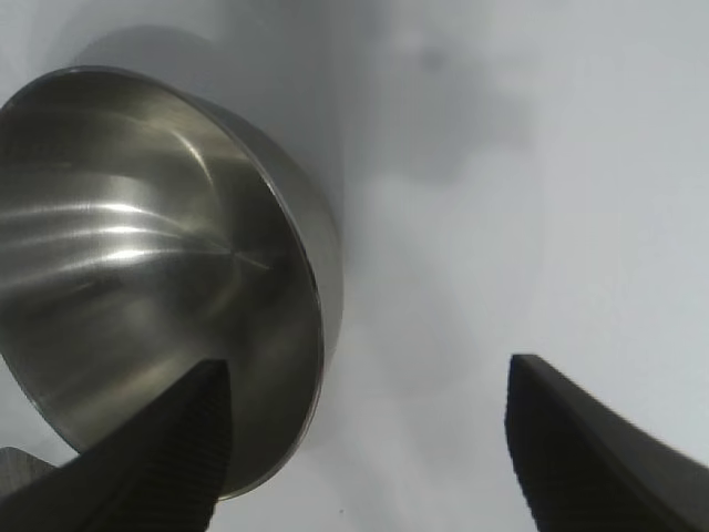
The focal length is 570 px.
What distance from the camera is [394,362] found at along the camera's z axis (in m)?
0.309

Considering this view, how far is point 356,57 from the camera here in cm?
28.2

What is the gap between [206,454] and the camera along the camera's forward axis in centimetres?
10.4

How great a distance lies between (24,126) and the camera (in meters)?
0.260

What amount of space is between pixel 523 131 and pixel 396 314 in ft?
0.369

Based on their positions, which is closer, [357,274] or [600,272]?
[600,272]

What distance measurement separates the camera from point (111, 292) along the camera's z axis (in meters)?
0.336

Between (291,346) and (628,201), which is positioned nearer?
(628,201)

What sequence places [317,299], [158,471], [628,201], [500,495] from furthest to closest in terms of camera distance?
[500,495], [628,201], [317,299], [158,471]

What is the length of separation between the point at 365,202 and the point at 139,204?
5.43 inches

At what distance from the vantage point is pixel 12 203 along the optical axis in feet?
0.936

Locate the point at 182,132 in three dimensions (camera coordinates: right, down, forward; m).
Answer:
(-0.097, -0.067, 0.316)

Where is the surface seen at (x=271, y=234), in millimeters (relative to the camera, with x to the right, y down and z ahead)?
(-48, -11, 320)

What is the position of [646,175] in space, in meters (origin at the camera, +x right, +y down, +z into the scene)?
(0.126, -0.034, 0.250)

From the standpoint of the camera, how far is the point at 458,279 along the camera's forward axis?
11.34 inches

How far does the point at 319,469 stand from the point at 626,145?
0.242m

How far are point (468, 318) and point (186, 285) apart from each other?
0.554ft

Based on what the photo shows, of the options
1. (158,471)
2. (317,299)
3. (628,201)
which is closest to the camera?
(158,471)

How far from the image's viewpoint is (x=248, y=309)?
0.332 meters

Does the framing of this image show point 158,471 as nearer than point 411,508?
Yes

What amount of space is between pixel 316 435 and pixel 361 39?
221 mm

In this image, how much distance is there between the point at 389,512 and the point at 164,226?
0.213 meters

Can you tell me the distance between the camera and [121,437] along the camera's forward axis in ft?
0.288
